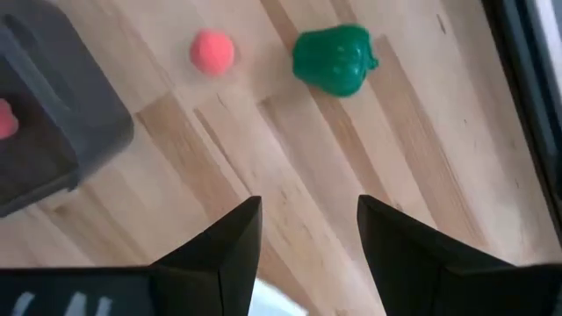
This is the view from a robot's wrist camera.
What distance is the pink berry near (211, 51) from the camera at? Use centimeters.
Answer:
19.8
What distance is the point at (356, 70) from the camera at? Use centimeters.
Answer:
18.6
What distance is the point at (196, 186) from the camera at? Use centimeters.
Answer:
25.6
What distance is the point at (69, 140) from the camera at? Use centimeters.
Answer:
15.7
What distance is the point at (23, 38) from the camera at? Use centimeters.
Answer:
15.4
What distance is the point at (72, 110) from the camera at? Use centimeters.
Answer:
16.5
